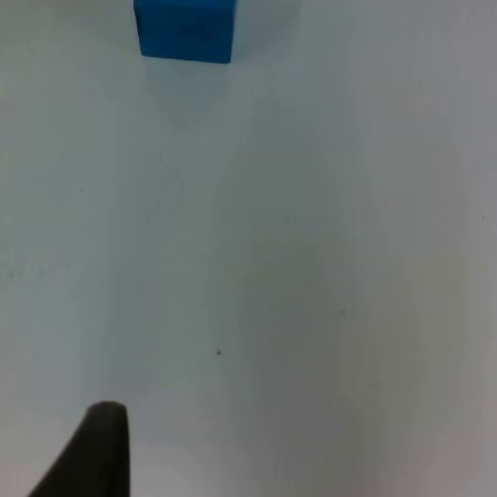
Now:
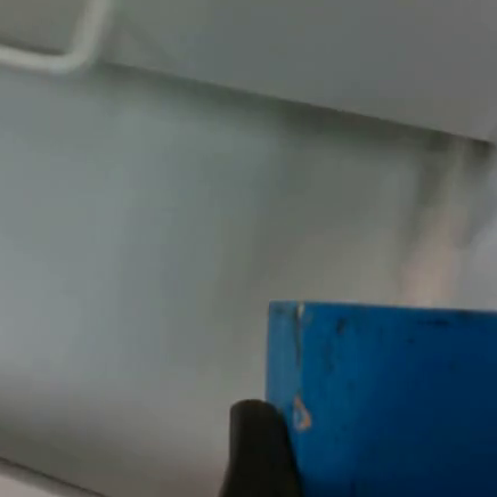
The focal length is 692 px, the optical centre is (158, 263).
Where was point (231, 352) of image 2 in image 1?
out of view
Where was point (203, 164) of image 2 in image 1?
out of view
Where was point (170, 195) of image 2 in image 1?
out of view
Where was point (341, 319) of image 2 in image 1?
moved
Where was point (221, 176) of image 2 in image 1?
out of view
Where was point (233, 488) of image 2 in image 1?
on the gripper
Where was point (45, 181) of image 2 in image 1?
out of view
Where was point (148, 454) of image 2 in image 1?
out of view
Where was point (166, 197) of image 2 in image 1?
out of view
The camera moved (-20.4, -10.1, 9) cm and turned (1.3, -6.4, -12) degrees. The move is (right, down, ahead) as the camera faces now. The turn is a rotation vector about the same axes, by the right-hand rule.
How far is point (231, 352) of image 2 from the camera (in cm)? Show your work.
In image 1: out of view, so can't triangulate
Depth ~ 30.6 cm
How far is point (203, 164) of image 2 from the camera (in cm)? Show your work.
In image 1: out of view, so can't triangulate
Depth ~ 32.9 cm
